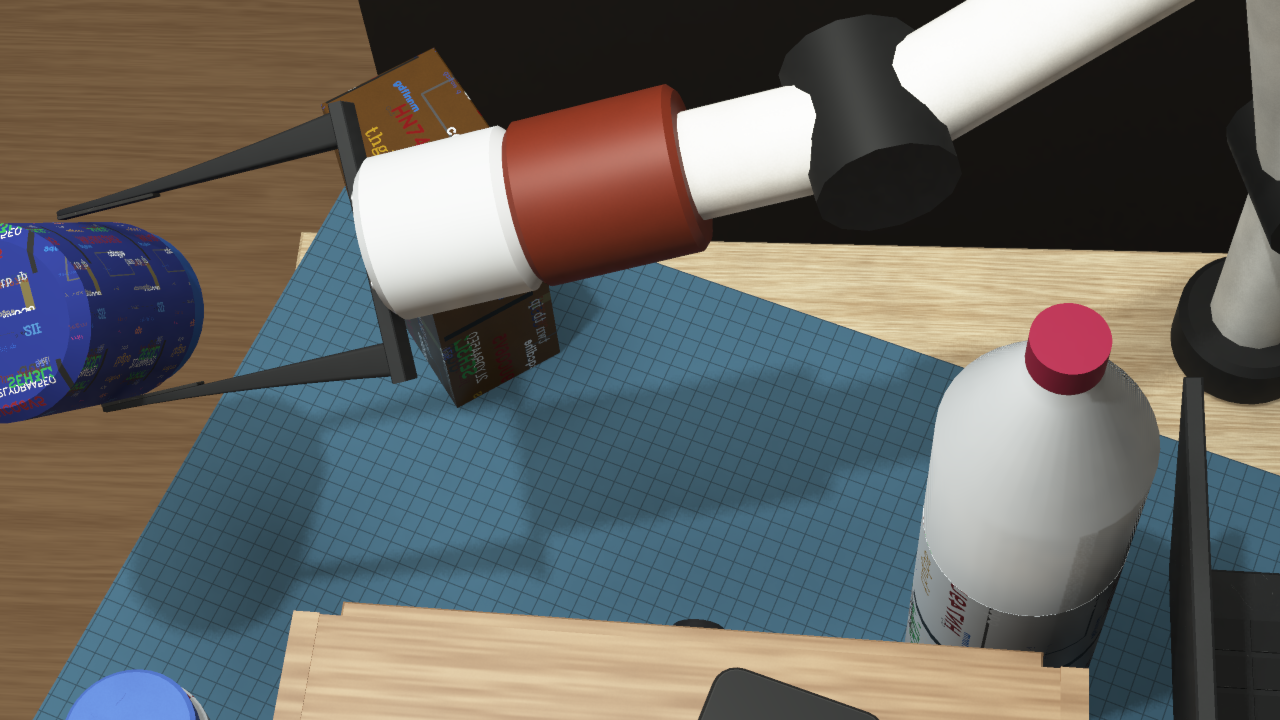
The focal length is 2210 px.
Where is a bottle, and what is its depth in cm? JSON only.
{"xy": [1033, 494], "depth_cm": 84.0}
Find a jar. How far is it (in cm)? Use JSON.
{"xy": [90, 315], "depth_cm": 83.9}
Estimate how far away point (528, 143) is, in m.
0.840
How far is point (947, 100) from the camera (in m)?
0.819
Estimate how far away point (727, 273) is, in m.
1.187
